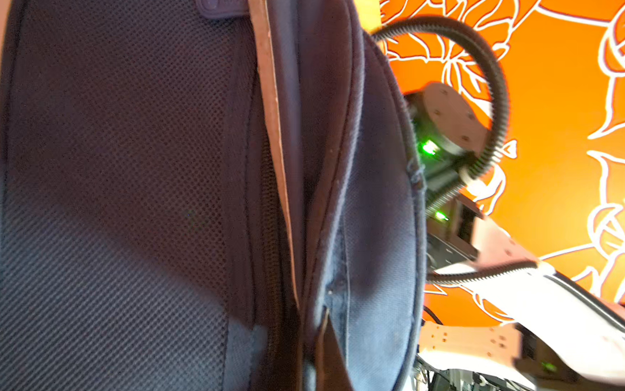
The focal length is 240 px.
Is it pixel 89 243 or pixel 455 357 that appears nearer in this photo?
pixel 89 243

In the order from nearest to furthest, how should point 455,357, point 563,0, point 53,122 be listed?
point 53,122 < point 455,357 < point 563,0

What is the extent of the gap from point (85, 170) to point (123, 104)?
28mm

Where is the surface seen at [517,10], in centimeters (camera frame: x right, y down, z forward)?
(44.3, -37.4, 51.0)

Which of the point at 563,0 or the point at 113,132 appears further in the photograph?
the point at 563,0

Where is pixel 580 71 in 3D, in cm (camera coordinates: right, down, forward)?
(53.9, -23.5, 48.3)

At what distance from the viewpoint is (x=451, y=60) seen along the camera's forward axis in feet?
1.999

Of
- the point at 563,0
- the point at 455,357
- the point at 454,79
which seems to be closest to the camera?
the point at 455,357

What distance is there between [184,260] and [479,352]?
1.480 ft

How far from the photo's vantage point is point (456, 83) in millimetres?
617

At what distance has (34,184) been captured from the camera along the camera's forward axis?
3.46 inches

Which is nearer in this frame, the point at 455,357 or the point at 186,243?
the point at 186,243

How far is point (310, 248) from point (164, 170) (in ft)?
0.216

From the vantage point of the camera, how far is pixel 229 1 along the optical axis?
0.317 ft

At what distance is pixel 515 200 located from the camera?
0.618 meters

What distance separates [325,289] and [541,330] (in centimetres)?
28.3

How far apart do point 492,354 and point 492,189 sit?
422mm

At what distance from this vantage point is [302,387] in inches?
2.49

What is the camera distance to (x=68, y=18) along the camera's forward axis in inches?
3.57

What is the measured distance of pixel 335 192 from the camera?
0.278ft

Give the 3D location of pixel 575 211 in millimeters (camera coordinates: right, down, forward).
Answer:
(588, 33, 554)

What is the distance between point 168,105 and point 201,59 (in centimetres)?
2.3

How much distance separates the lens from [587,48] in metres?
0.468
